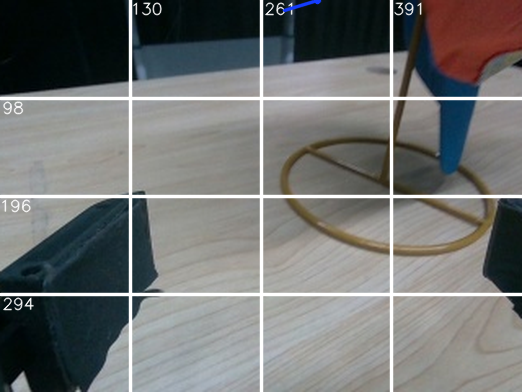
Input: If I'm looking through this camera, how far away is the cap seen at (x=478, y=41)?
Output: 17.6cm.
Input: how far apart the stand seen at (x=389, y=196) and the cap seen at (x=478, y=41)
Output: 11.7cm.
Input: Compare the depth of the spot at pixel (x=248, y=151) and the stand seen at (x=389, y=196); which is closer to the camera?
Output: The stand seen at (x=389, y=196).
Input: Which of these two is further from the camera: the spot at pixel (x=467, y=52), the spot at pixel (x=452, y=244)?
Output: The spot at pixel (x=452, y=244).
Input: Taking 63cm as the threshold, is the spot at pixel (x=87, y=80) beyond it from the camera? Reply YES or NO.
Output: YES.
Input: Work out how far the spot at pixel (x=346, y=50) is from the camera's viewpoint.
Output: 251.4cm.
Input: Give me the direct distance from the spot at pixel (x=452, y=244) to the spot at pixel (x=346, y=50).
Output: 259.4cm.
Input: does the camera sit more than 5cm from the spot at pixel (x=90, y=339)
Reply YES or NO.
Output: YES.
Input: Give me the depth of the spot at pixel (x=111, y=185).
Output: 27.2cm.
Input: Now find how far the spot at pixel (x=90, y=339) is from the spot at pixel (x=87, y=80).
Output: 165.8cm.
